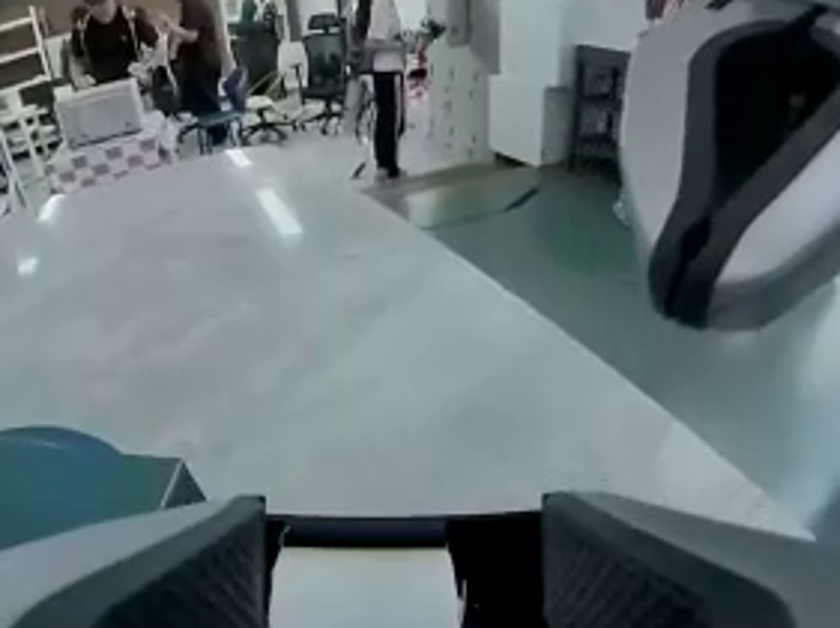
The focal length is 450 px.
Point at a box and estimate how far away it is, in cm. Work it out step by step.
Position in the image: (524, 112)
Edge pixels: (530, 85), (530, 162)
Size in pixels = 162 - 85 = 77 px
Real size ≈ 49.1 cm
Depth = focal length · real size / size in pixels = 450 · 49.1 / 77 = 286.9 cm
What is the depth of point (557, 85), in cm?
249.1
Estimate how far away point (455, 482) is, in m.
0.246
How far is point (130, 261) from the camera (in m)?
0.475
